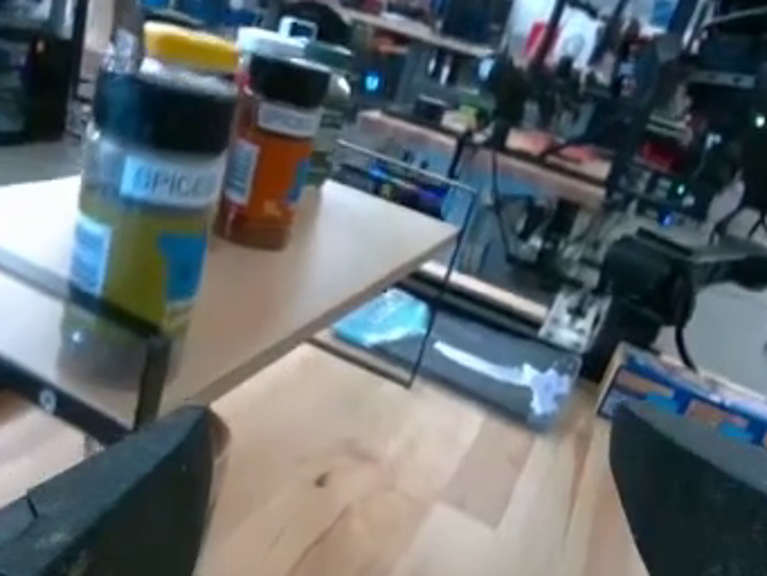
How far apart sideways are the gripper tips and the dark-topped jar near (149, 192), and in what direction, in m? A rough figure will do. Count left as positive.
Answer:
+0.07
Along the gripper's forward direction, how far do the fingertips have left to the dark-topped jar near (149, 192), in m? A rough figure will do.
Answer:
0.13
